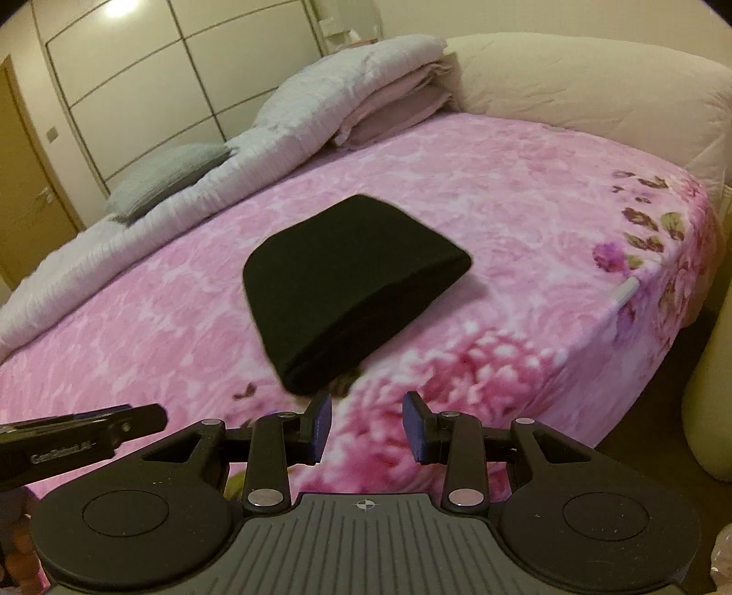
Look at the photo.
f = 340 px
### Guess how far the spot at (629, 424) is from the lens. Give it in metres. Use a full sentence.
The distance between the lens and the spot at (629, 424) is 0.632 metres.

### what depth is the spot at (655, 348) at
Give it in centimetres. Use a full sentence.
The range from the camera to the spot at (655, 348) is 38.5 centimetres.

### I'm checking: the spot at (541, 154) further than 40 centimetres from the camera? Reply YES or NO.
YES

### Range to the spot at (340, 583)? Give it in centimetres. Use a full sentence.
The camera sees the spot at (340, 583) at a depth of 3.9 centimetres.

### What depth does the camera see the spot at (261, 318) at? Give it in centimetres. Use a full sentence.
The spot at (261, 318) is at a depth of 37.0 centimetres.

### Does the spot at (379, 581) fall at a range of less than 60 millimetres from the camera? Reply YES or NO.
YES

